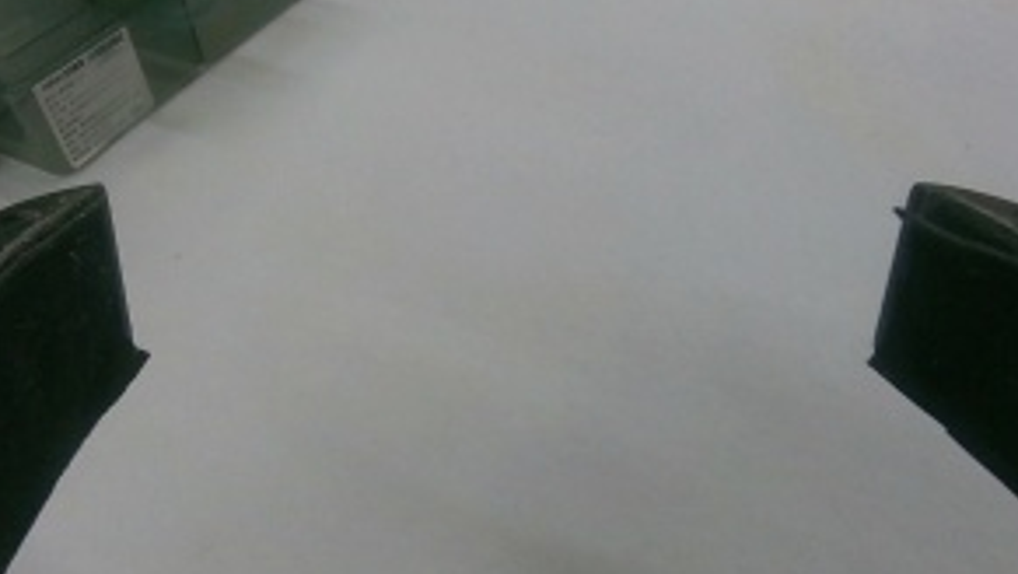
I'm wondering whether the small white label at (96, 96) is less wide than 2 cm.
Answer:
No.
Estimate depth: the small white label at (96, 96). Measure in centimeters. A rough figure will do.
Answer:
About 23 cm from the camera.
